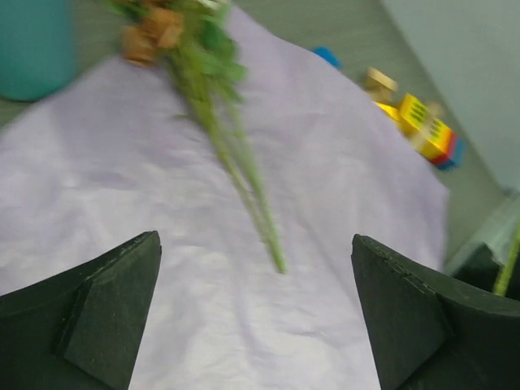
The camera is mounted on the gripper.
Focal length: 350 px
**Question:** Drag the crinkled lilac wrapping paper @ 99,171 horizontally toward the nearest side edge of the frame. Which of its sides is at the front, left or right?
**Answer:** left

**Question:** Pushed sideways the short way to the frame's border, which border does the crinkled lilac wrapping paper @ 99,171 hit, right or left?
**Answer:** left

